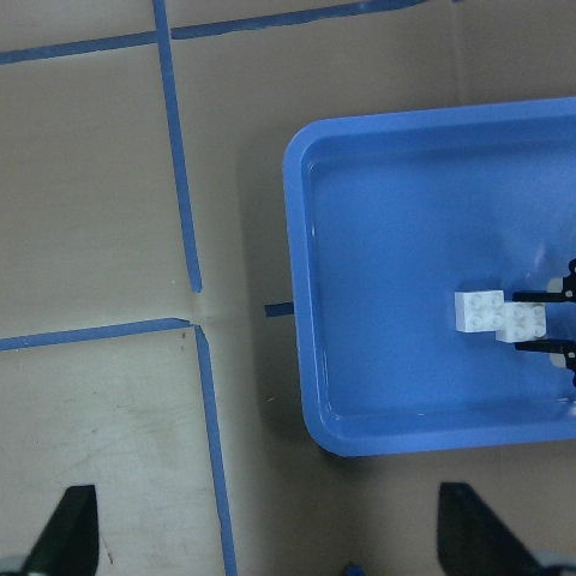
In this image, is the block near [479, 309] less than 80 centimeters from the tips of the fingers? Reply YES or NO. YES
